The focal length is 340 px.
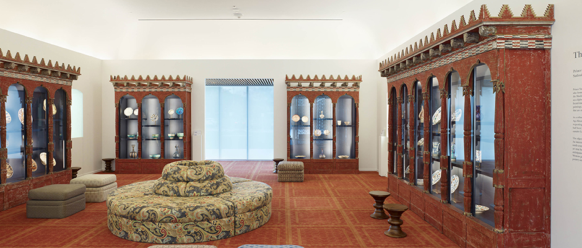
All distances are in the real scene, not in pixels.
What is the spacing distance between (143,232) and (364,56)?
9.07 m

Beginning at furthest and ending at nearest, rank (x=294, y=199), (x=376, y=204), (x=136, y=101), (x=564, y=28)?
(x=136, y=101)
(x=294, y=199)
(x=376, y=204)
(x=564, y=28)

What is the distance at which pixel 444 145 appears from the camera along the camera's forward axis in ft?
16.4

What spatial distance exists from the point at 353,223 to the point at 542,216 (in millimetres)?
2629

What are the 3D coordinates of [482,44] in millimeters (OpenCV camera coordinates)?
(2221, -913, 3930)

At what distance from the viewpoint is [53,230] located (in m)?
5.31

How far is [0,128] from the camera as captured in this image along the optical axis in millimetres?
6325

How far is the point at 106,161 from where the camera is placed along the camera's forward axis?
1094cm

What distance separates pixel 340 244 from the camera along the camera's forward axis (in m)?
4.66

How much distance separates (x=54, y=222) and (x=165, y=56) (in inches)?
288

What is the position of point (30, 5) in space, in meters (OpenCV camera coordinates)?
(-5.92, -2.70, 7.96)

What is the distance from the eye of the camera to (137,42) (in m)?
11.9

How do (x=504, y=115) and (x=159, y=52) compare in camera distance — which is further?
(x=159, y=52)

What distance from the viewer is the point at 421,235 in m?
4.97

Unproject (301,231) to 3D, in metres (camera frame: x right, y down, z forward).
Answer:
(0.17, 1.64, 5.19)

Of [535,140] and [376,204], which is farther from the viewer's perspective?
[376,204]

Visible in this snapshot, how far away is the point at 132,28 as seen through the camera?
1178 cm

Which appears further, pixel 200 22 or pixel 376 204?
pixel 200 22

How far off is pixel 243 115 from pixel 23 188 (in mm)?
8253

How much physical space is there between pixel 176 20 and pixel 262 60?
3.01 m

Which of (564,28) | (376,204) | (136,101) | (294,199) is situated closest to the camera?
(564,28)

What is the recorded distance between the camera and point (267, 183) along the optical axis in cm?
912

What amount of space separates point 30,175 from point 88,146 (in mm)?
3919
